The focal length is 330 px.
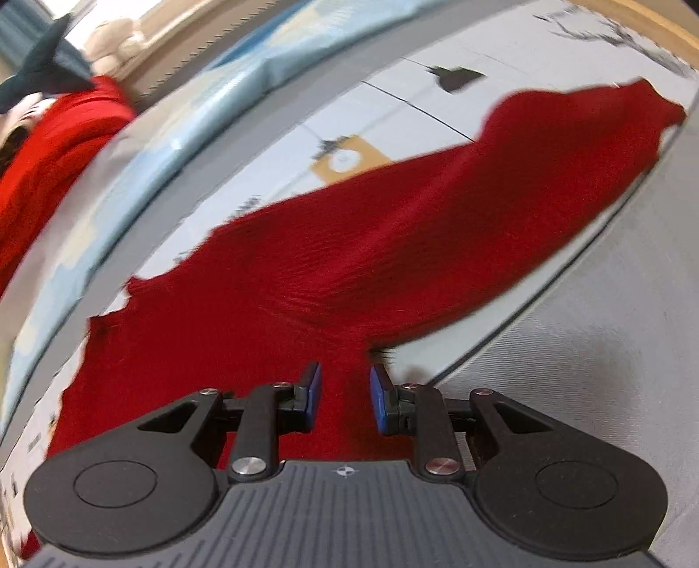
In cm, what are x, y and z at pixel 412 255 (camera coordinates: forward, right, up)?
(21.4, 4.1, 1.9)

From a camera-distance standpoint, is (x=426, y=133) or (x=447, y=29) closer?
(x=426, y=133)

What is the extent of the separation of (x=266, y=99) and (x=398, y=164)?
0.286 m

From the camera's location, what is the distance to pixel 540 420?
0.068 metres

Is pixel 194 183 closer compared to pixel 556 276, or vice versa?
pixel 556 276

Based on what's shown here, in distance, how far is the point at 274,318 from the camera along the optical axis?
24.0 cm

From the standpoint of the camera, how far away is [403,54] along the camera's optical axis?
352mm

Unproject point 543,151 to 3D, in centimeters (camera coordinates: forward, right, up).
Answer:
(19.9, 14.3, 9.9)

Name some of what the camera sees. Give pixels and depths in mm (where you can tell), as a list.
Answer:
- bedsheet [393,113]: 305 mm
- bright red garment [56,157]
- pale blue cloth [183,130]: 431 mm
- red sweater [271,324]: 239 mm
- dark teal soft toy [46,65]
- cover [590,342]: 162 mm

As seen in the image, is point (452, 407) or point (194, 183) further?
point (194, 183)

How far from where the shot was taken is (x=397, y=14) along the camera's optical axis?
39.2 centimetres

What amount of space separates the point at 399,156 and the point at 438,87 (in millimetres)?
114

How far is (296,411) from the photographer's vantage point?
0.298ft

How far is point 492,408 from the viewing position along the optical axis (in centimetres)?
7.8

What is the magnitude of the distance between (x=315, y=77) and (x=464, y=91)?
0.727ft

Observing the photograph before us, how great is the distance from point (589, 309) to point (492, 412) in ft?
0.494

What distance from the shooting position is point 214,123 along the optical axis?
415 mm

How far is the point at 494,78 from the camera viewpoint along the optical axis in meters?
0.278
